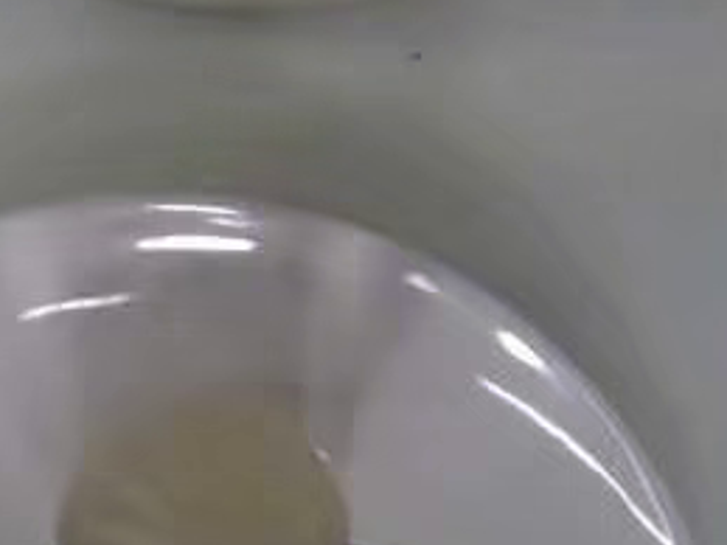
Question: How far does pixel column 9, row 352 lie from the point of view of this shot (mm)?
Answer: Pixel column 9, row 352 has a depth from the camera of 235 mm.

Question: What's the depth to pixel column 49, row 21 (mm)?
Answer: Pixel column 49, row 21 appears at a camera distance of 268 mm.

Question: How far off is pixel column 501, row 66 from whoever took this picture (mm)?
Answer: The estimated depth of pixel column 501, row 66 from the camera is 311 mm.

Question: When you look at this photo, can you tell me which of the two, pixel column 593, row 125 or pixel column 453, row 276, is positioned farther away from the camera that took it?
Answer: Seen from the camera, of pixel column 593, row 125 and pixel column 453, row 276 the further one is pixel column 593, row 125.

Question: Please report the distance between the lens and pixel column 422, row 490. Use mm.
Answer: From where the picture was taken, pixel column 422, row 490 is about 271 mm away.

Question: How far does the camera sit from pixel column 430, row 276 (mm)?
Answer: The camera's distance to pixel column 430, row 276 comes out to 267 mm.

